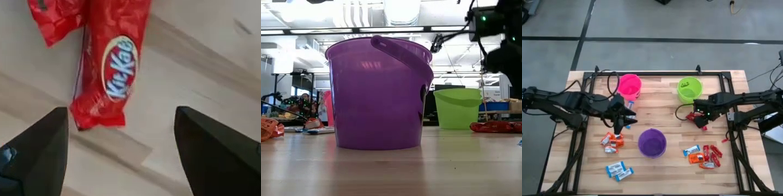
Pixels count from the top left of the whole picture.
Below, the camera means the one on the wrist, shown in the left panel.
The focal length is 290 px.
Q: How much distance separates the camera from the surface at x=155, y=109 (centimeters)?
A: about 18.0 centimeters
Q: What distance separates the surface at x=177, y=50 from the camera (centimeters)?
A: about 16.4 centimeters
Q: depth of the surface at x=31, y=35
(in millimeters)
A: about 156 millimeters
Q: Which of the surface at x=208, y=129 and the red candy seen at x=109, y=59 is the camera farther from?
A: the red candy seen at x=109, y=59
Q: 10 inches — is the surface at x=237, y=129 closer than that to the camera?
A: yes
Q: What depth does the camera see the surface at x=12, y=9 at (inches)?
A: about 5.9 inches
